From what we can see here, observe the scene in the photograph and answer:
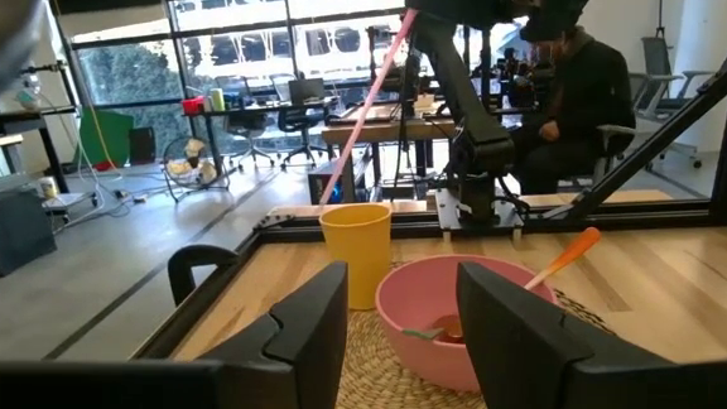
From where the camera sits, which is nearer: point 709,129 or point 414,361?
point 414,361

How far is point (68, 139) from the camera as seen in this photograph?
4.541m

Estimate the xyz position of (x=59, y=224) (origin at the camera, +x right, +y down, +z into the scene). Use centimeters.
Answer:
(-270.9, 17.4, 363.6)

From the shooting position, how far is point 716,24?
3.435 metres

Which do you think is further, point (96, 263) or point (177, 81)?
point (177, 81)

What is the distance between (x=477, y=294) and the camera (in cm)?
8.9

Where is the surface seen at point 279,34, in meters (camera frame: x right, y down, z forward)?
(-0.902, -1.827, 4.421)

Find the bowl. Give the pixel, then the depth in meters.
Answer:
[431, 359], 0.300 meters

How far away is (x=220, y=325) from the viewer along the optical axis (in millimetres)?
482

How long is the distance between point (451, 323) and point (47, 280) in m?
3.156

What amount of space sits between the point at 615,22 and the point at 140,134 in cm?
509.2

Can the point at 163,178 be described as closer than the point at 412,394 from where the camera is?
No

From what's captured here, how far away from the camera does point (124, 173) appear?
4.913 m

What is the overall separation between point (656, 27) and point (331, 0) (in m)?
3.125

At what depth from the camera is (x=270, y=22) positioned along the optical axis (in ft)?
14.447

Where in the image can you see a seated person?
[581,94]

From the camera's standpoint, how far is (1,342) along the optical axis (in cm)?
203.4

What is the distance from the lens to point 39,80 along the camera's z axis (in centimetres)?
400.4

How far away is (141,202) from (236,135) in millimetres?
1201
